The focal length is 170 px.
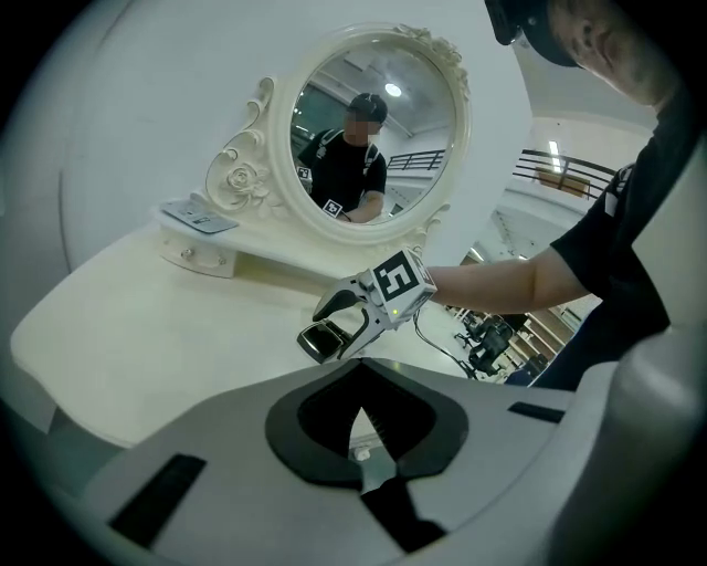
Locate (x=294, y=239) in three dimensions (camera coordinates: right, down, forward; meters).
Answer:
(-0.157, -0.106, 0.408)

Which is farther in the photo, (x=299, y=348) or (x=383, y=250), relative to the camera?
(x=383, y=250)

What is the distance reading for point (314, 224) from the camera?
15.75 inches

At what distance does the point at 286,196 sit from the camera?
1.128 feet

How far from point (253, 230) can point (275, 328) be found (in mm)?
237

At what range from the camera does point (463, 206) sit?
524mm

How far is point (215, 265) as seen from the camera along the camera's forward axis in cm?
26.9

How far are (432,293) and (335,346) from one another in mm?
184

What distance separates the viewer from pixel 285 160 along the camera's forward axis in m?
0.302

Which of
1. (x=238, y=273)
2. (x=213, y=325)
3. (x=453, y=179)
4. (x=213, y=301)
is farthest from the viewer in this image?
(x=453, y=179)

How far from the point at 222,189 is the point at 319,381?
434 mm

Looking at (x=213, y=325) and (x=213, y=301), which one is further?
(x=213, y=301)

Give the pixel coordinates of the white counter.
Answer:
(134, 331)

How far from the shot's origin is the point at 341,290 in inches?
11.40

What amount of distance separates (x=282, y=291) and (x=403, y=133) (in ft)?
22.618

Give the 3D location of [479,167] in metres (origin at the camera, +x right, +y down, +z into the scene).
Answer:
(0.459, -0.416, 0.458)

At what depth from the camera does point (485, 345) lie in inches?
82.06

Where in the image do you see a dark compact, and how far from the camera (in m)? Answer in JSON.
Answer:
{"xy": [316, 343], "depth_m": 0.267}

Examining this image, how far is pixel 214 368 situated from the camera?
0.155 metres
